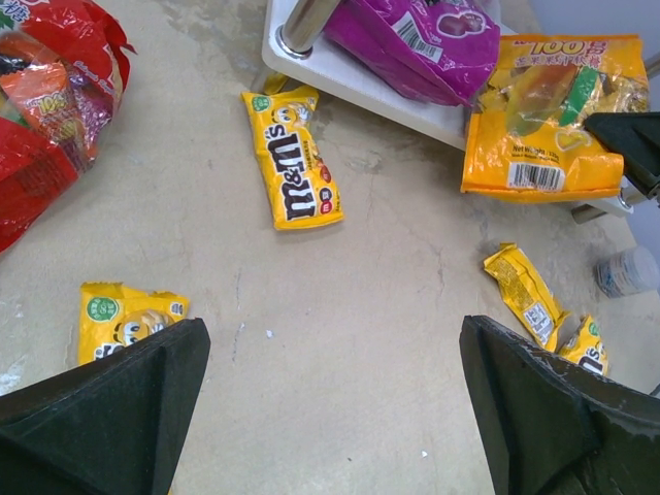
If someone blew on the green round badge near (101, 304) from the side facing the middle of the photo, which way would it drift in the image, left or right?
left

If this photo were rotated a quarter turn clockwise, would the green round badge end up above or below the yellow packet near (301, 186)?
above

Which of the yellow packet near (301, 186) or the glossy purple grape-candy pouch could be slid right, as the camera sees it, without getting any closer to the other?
the glossy purple grape-candy pouch

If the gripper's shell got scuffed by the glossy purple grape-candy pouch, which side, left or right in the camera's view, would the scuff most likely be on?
right

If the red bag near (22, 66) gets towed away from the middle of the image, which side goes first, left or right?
left

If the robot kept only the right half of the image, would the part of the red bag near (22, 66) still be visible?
no

